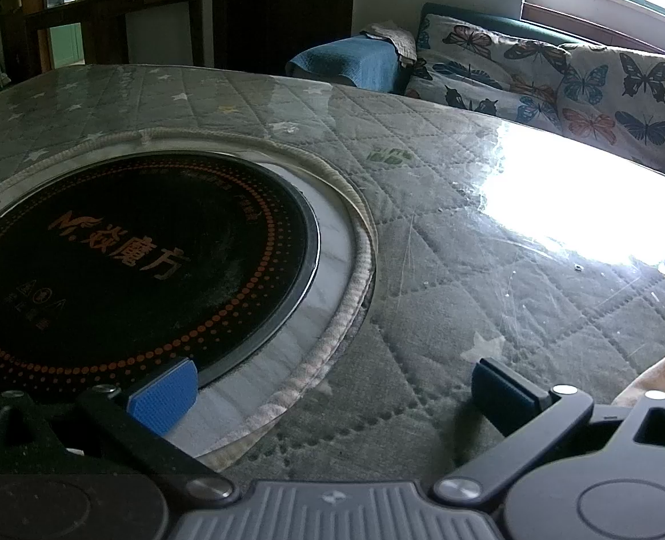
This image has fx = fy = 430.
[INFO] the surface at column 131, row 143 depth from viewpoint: 319 mm.
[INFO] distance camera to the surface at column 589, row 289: 200 mm.
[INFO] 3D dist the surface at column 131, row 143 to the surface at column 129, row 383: 246 mm.
